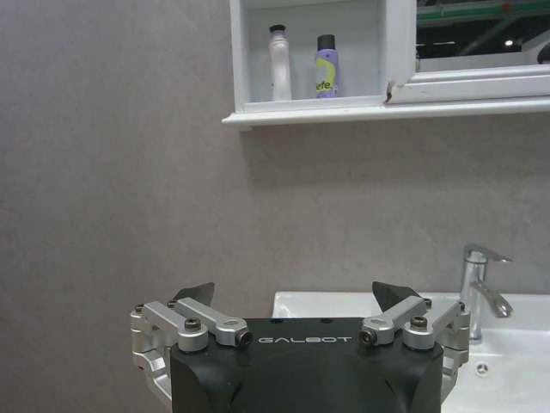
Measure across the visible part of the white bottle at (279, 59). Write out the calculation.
True size ≈ 13.7 cm
Edge pixels: (277, 25), (283, 100)
Size in the image = √((283 − 277)² + (100 − 25)²) = 75 px
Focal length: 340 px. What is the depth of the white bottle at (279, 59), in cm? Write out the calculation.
Depth = focal length × true size ÷ size in the image = 340 × 13.7 ÷ 75 = 62.1 cm
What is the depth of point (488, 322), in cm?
69.2
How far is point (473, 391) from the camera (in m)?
0.570
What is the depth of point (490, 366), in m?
0.596
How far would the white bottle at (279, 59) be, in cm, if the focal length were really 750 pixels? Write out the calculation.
Depth = focal length × true size ÷ size in the image = 750 × 13.7 ÷ 75 = 137.0 cm
